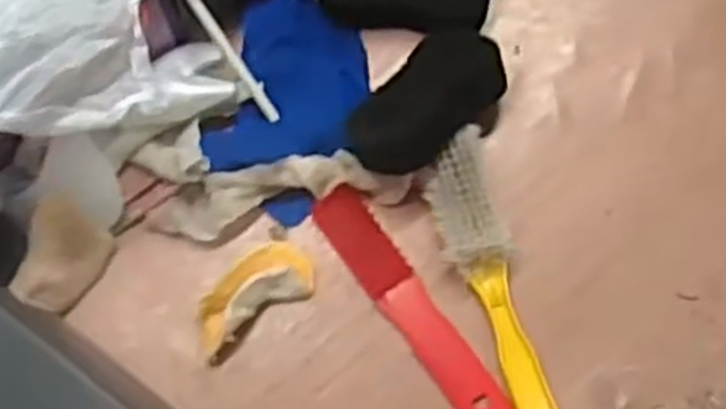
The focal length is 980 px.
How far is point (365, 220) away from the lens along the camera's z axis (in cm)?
67.6

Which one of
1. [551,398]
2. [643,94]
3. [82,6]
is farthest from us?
[643,94]

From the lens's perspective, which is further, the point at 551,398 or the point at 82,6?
the point at 551,398

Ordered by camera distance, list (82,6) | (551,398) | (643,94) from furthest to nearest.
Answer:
(643,94) → (551,398) → (82,6)

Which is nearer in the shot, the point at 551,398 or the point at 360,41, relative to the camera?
the point at 551,398

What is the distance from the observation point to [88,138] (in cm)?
67.8

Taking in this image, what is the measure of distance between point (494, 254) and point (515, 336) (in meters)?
0.06

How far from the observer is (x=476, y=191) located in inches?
25.91

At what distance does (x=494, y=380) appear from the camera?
64.4cm

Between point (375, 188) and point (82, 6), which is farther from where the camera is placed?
point (375, 188)

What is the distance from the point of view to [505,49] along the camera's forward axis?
0.72 m

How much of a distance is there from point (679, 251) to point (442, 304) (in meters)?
0.17

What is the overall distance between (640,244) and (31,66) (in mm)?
408

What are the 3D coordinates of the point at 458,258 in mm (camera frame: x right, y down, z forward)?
(63, 36, 652)

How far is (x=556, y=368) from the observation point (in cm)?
64.2

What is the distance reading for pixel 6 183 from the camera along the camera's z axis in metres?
0.69

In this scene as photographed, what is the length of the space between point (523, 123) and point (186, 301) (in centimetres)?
26.8

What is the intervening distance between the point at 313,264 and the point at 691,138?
283 mm

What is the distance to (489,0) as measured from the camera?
727 millimetres

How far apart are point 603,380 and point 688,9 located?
28.6 centimetres

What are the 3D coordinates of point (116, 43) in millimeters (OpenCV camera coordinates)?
(-142, -93, 566)

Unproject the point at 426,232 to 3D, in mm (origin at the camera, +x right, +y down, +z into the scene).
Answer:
(43, 19, 670)

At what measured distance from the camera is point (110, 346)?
65.0 cm
